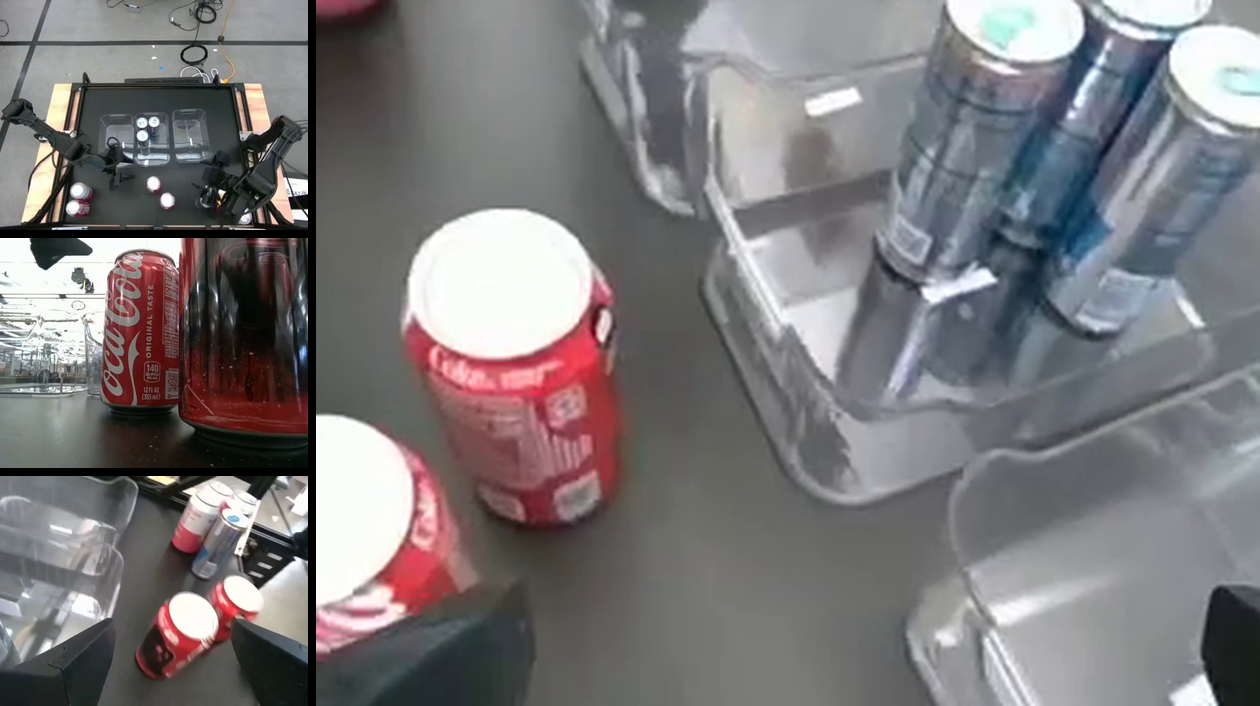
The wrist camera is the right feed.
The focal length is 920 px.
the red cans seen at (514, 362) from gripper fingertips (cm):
19.6
